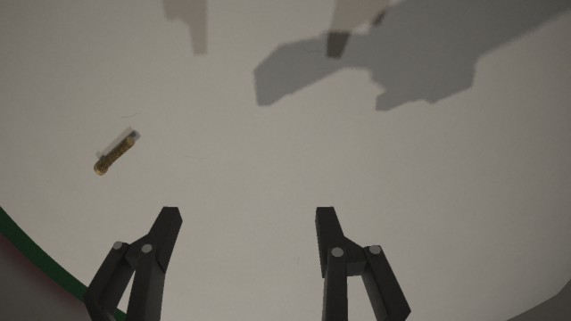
my fingertips and the bolt, less than 20 cm apart? Answer: Yes
Side of the spot at pixel (177, 150) with respect to the end effector: left or right? Answer: Left
How should I move, left or right, to get my gripper in line with the spot at pixel (70, 263)? Answer: Left
Sideways move to line up with the spot at pixel (124, 133), please. [cm] Answer: Left 10.4 cm
How far ahead of your fingertips is the spot at pixel (177, 150), counting only the way the gripper faces? [cm] Answer: ~7.5 cm
If we only count the gripper's forward direction, how far is the spot at pixel (70, 263) from the fingertips? [cm] Answer: ~9.9 cm
